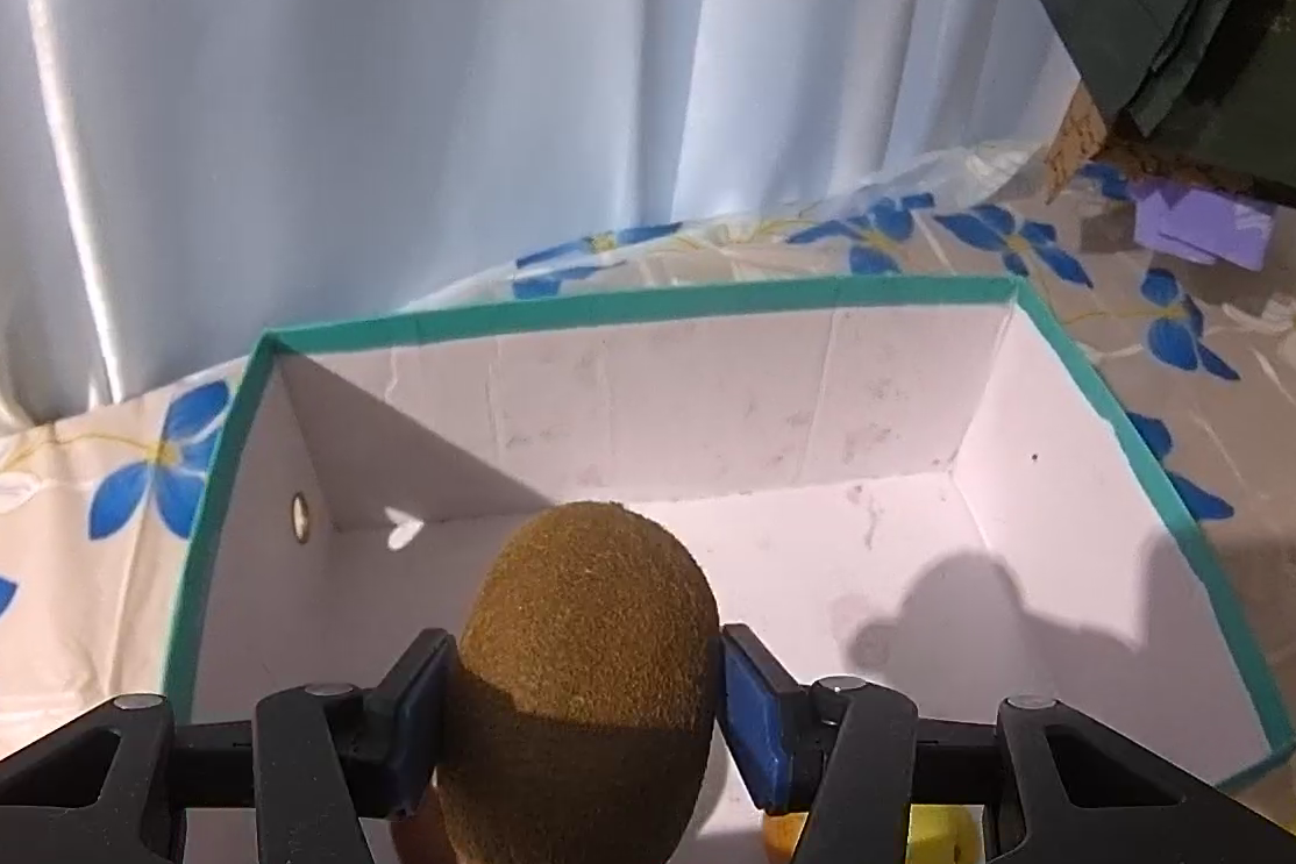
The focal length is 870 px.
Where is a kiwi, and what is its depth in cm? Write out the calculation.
Pixel: (579, 694)
Edge pixels: (451, 681), (715, 708)
Size in pixels = √((715 - 451)² + (708 - 681)²) = 265 px
True size ≈ 3.9 cm
Depth = focal length × true size / size in pixels = 870 × 3.9 / 265 = 12.8 cm
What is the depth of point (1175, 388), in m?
0.406
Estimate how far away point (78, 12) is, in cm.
28.2
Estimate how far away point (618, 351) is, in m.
0.310
